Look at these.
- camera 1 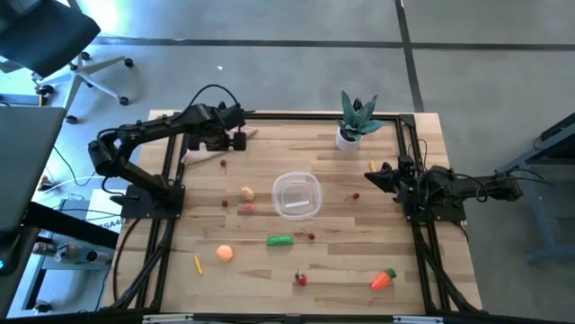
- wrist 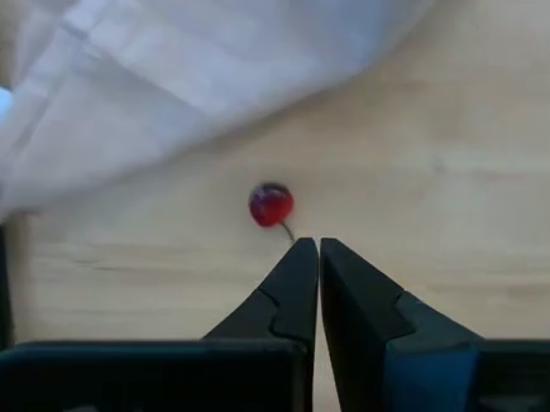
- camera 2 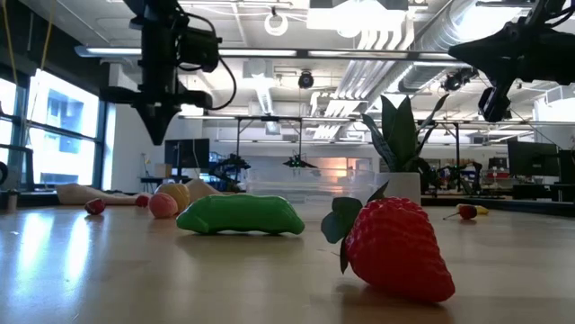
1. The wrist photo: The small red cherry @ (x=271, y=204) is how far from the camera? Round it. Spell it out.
twenty-one centimetres
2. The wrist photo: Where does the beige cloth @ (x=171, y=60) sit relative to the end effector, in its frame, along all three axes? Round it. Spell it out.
left seven centimetres, then up five centimetres, then forward eleven centimetres
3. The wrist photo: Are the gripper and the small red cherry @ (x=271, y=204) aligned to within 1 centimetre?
no
